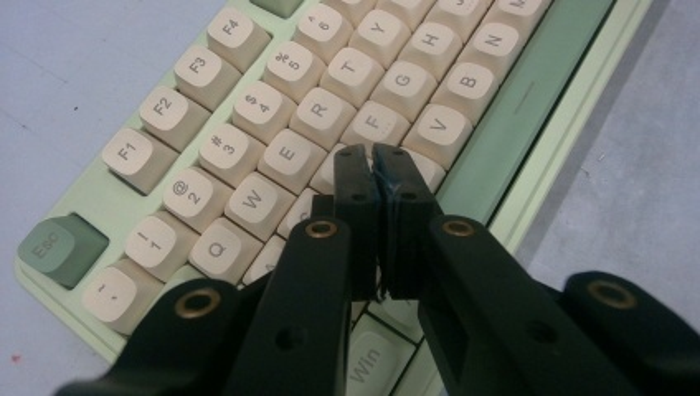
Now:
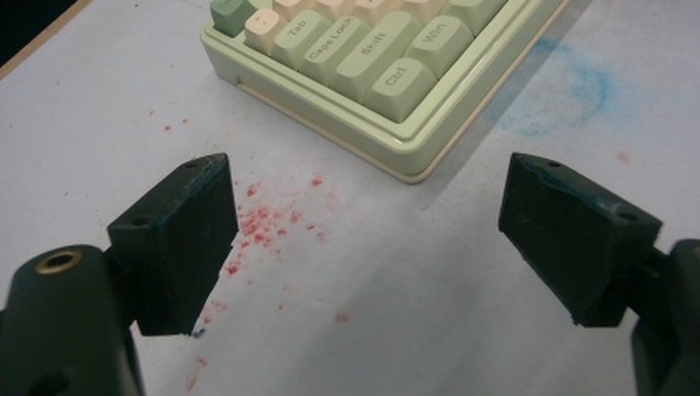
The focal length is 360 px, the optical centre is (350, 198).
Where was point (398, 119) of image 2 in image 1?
out of view
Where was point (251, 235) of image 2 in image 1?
out of view
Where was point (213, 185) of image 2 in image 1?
on the gripper
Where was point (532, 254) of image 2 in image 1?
on the gripper
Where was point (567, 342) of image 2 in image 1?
out of view
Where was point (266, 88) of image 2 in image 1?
hidden
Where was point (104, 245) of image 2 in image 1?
out of view
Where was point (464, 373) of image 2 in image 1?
out of view
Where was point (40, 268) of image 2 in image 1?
on the gripper
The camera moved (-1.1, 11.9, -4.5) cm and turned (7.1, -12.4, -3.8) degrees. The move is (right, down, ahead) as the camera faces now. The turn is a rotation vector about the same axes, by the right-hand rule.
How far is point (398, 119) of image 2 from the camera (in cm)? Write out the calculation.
In image 1: out of view, so can't triangulate
Depth by eye: about 12.8 cm
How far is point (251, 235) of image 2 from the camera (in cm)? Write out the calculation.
In image 1: out of view, so can't triangulate
Depth by eye: about 15.2 cm
